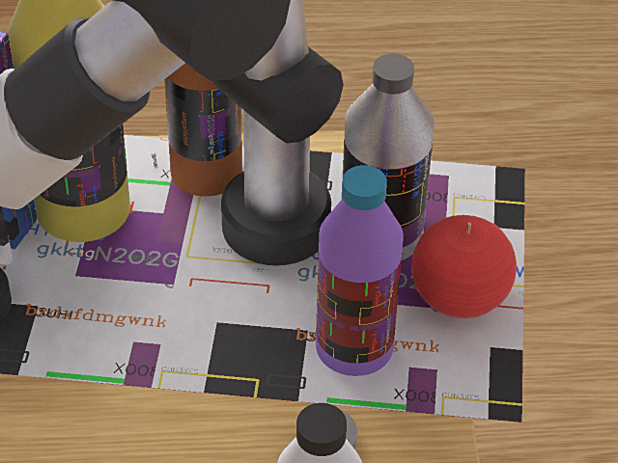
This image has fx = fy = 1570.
distance the bottle at x=394, y=142 to pixel x=424, y=222	0.11 m.
estimated depth of the bottle at x=394, y=142	1.15 m.
pixel x=424, y=222 z-depth	1.24 m.
real distance pixel x=435, y=143 to pixel x=134, y=390	1.49 m.
camera-to-pixel x=267, y=149 distance	1.16 m.
pixel x=134, y=390 z-depth	1.15 m.
pixel x=180, y=166 depth estimate	1.27 m.
